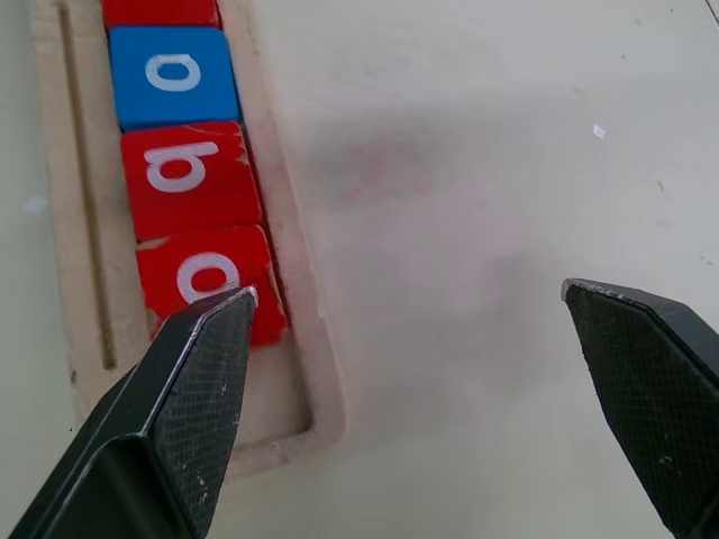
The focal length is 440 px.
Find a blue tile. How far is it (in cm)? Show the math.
Position in the image: (173, 79)
Endpoints: (114, 80), (230, 69)
Span in the image = sqrt((230 - 114)**2 + (80 - 69)**2) = 117 px
True span ~ 3.0 cm
Distance = focal length * true span / span in the image = 440 * 3.0 / 117 = 11.3 cm
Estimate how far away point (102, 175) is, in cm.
11.3
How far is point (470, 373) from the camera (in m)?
0.121
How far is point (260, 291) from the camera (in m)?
0.107
